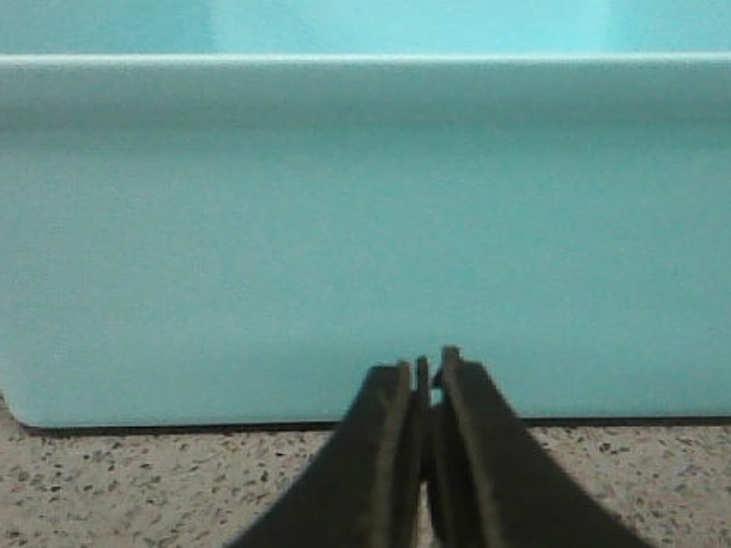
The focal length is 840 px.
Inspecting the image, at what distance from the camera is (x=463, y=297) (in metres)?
0.20

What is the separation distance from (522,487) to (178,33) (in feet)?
1.20

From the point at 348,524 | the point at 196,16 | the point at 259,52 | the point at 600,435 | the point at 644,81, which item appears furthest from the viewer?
the point at 259,52

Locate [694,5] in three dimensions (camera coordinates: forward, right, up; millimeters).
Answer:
(324, 131, 107)

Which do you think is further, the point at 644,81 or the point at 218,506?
the point at 218,506

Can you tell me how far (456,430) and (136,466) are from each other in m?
0.14

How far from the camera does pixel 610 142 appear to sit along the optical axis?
0.575ft

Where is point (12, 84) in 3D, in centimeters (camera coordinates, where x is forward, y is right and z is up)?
(17.3, -7.0, 3.8)

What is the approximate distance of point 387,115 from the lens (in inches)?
6.85

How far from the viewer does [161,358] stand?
0.699 ft

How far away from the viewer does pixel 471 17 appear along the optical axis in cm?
46.0

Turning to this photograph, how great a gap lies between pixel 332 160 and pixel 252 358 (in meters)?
0.06

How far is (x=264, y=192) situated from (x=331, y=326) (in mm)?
39

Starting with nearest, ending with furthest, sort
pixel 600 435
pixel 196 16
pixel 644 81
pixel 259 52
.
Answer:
pixel 644 81 → pixel 600 435 → pixel 196 16 → pixel 259 52

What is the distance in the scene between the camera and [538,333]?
20.5 centimetres

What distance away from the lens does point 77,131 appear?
17.9cm

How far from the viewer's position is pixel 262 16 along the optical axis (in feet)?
1.53

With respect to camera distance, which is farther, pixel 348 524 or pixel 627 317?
pixel 627 317

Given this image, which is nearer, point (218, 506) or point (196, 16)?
point (218, 506)

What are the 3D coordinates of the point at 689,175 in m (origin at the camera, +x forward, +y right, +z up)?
(0.179, 0.071, 0.021)

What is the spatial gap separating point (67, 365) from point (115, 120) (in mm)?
69

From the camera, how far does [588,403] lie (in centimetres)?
21.8

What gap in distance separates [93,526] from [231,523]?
0.03 metres
